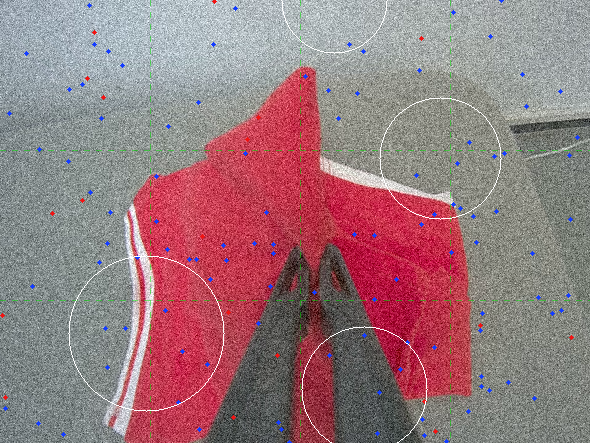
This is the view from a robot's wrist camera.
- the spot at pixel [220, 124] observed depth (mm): 305
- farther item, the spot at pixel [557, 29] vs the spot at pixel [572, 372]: spot at pixel [557, 29]
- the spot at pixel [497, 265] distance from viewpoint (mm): 245
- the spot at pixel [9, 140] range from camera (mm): 332
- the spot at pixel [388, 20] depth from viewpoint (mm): 334
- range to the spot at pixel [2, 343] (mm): 248
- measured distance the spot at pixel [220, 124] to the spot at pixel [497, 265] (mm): 287
